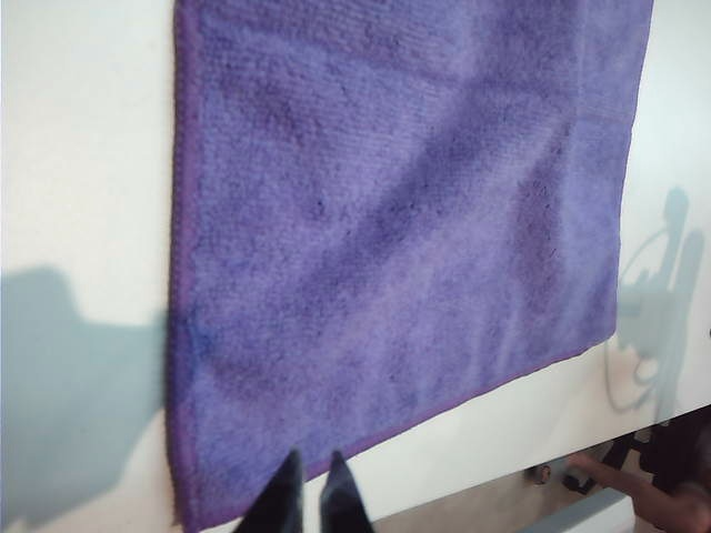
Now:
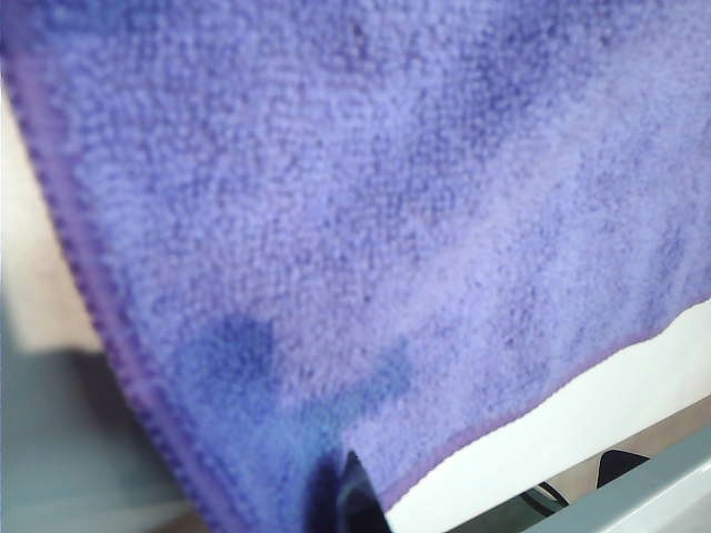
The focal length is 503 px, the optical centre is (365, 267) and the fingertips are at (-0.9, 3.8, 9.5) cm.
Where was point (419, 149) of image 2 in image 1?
[346, 257]
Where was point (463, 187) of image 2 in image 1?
[370, 277]
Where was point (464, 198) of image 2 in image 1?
[371, 283]
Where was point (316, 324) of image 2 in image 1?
[291, 345]
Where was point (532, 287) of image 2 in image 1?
[404, 342]
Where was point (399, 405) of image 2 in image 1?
[324, 408]
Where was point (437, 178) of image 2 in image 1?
[356, 271]
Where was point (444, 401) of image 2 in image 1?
[353, 412]
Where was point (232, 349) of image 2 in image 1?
[246, 354]
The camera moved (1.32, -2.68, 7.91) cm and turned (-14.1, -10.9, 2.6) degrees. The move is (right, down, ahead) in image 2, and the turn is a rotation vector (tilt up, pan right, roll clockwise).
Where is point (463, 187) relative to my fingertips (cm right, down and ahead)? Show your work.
Same point in image 1: (370, 277)
Lens distortion: small
Corrected for the turn = (370, 277) rotated by (14.1, 10.9, -2.6) degrees = (467, 147)
Shift in y = 147 - 187 = -40 px
Pixels from centre = 147 - 267 = -120 px
Depth = (focal length × move down - pixels from centre × move ahead) / shift = (503 × (-2.68) - (-120) × 7.91) / (-40) = (-1348.04 - (-949.2)) / (-40) = -398.84 / (-40) = 10.0 cm
Right of the camera = (x - centre x) × depth / focal length = (463 - 365) × 10.0 / 503 = 1.9 cm
Down from the camera = (y - centre y) × depth / focal length = (187 - 267) × 10.0 / 503 = -1.6 cm
From the fingertips = (right, down, depth) - fingertips = (1.9, -1.6, 10.0) - (-0.9, 3.8, 9.5) = (2.8, -5.4, 0.5) cm
If I closed now, would that point be between the fingertips? no
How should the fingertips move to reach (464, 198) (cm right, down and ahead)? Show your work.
Same point in image 1: (371, 283)
Lens distortion: small
Corrected for the turn = (371, 283) rotated by (14.1, 10.9, -2.6) degrees = (468, 154)
Shift in y = 154 - 198 = -44 px
Pixels from centre = 154 - 267 = -113 px
Depth = (focal length × move down - pixels from centre × move ahead) / shift = (503 × (-2.68) - (-113) × 7.91) / (-44) = (-1348.04 - (-893.83)) / (-44) = -454.21 / (-44) = 10.3 cm
Right of the camera = (x - centre x) × depth / focal length = (464 - 365) × 10.3 / 503 = 2.0 cm
Down from the camera = (y - centre y) × depth / focal length = (198 - 267) × 10.3 / 503 = -1.4 cm
From the fingertips = (right, down, depth) - fingertips = (2.0, -1.4, 10.3) - (-0.9, 3.8, 9.5) = (2.9, -5.2, 0.8) cm
If I closed now, would that point be between the fingertips? no
